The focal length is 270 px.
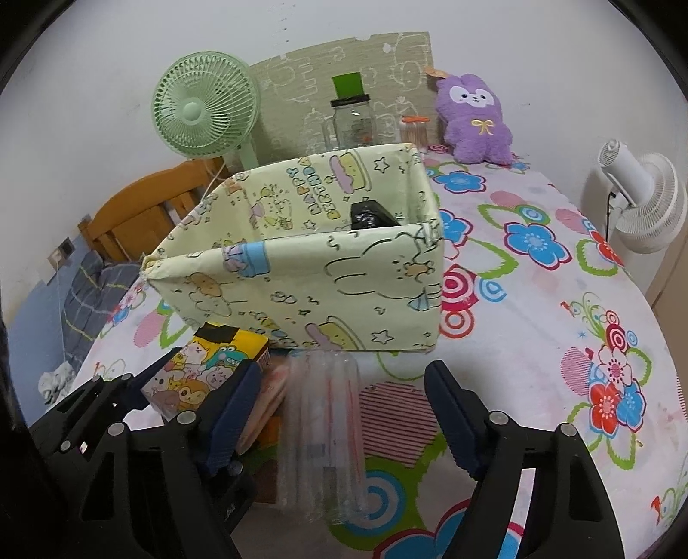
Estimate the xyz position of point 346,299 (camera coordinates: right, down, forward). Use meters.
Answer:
(0.002, 0.002, 0.141)

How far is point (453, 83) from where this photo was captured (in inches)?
14.28

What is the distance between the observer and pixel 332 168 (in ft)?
0.753

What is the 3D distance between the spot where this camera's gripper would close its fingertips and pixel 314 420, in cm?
3.7

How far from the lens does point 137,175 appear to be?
2.038ft

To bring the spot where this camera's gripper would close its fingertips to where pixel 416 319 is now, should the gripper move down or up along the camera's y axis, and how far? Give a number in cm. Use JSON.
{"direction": "up", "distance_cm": 2.3}

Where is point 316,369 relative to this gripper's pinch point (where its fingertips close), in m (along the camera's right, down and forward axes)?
(-0.018, 0.011, 0.036)

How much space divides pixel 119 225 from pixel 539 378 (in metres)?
1.242

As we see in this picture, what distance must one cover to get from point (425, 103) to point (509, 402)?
23.07 inches

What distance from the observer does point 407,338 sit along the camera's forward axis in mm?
158

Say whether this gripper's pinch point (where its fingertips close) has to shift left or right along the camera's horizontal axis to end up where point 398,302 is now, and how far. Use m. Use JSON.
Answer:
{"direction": "right", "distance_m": 0.029}

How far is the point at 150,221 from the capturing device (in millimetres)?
732

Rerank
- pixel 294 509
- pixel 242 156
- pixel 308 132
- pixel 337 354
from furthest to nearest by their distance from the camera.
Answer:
pixel 308 132 → pixel 242 156 → pixel 337 354 → pixel 294 509

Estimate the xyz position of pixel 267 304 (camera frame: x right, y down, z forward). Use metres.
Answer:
(-0.045, 0.006, 0.154)

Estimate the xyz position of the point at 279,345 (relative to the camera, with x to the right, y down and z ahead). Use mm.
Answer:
(-46, 37, 188)

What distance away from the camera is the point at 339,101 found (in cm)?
36.6

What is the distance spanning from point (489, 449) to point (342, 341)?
4.73 inches

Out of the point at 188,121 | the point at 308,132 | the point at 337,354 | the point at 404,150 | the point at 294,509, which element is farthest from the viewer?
the point at 308,132

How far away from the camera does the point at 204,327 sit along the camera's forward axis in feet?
0.502

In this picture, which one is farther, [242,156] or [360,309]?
[242,156]

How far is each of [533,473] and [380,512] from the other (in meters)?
0.090

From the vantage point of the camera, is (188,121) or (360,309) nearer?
(360,309)

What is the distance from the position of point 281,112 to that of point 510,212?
534mm

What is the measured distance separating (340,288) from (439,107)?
1.580ft

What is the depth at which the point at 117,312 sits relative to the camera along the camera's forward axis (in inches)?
12.14

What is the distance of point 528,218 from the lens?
0.253 m

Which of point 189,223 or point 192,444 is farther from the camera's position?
point 189,223
